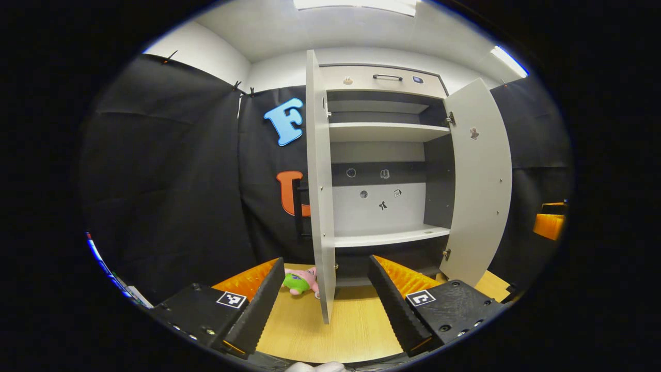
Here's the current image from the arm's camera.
Is the plush toy at x=302, y=281 out past 0.3 m from the camera?
a: No b: Yes
b

So how far away from us is the spot at x=266, y=179 in this picture?
a: 0.869 m b: 1.933 m c: 1.296 m
a

distance the plush toy at x=302, y=281 and the spot at x=242, y=133
a: 1.449 m b: 0.940 m
b

What's the camera's distance to the spot at x=411, y=74?
a: 0.786 m b: 0.378 m c: 0.182 m
b

